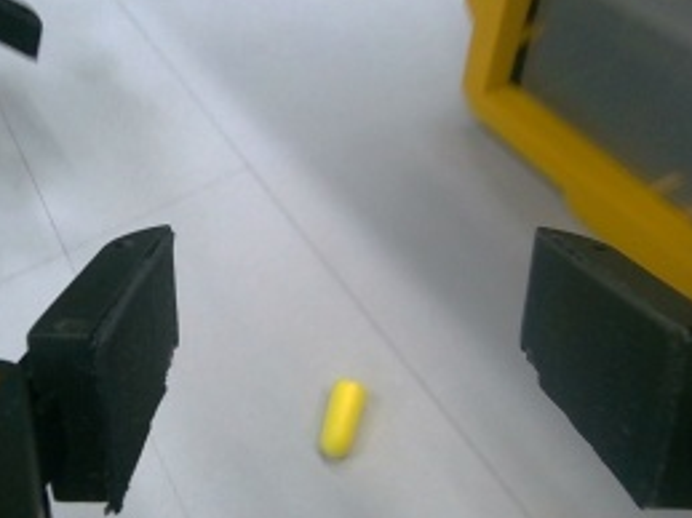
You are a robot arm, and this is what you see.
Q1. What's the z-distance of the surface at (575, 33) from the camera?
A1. 9.2 inches

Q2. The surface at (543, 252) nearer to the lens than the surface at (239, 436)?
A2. Yes

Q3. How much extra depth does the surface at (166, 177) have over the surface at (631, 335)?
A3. 7.5 inches

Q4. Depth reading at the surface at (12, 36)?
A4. 9.9 inches

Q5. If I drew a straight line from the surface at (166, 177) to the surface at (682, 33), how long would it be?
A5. 8.3 inches

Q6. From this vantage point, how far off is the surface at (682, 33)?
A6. 7.3 inches

